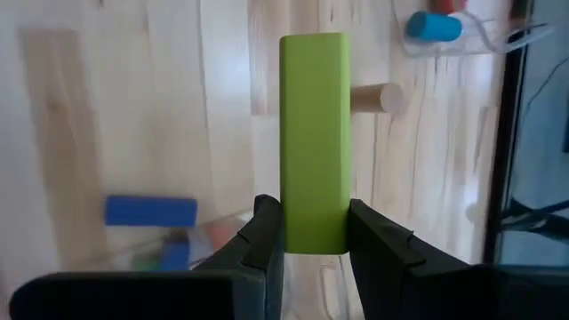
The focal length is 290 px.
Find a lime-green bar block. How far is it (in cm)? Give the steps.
Location: (315, 53)
Edges: (315, 34), (315, 253)
Apparent size = 253 - 34 = 219 px
Physical size ≈ 7.3 cm
Depth = focal length · physical size / apparent size = 290 · 7.3 / 219 = 9.7 cm
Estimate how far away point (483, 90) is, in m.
0.430
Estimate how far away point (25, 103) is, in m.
0.220
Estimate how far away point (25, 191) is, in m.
0.229
